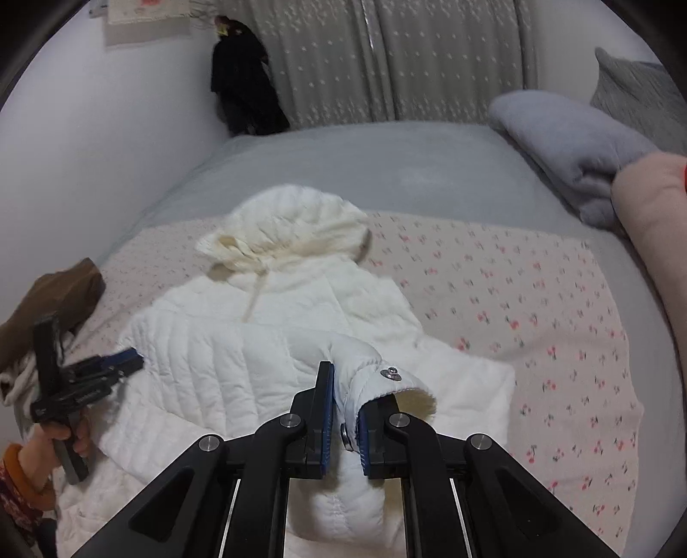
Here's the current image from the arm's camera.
<question>Depth ordering question: pixel x=233, y=238 in front of pixel x=539, y=171 relative to the camera? Return a boolean.</question>
<answer>True</answer>
<question>Depth ordering question: pixel x=178, y=191 in front of pixel x=346, y=258 relative to the camera? Return a boolean.</question>
<answer>False</answer>
<question>Depth ordering question: pixel x=338, y=251 in front of pixel x=170, y=261 relative to the camera? Return a boolean.</question>
<answer>True</answer>
<question>Tell me how far into the scene pixel x=214, y=132 sits, measured from the camera. Answer in centimetres.</question>
<answer>157.8 cm, roughly.</answer>
<question>How distant is pixel x=214, y=132 from pixel x=338, y=251? Answer in centimetres.</question>
<answer>~200.1 cm</answer>
<question>how far apart pixel x=178, y=191 and pixel x=346, y=258
Answer in centimetres.</question>
<answer>Straight line: 91.2 cm.</answer>
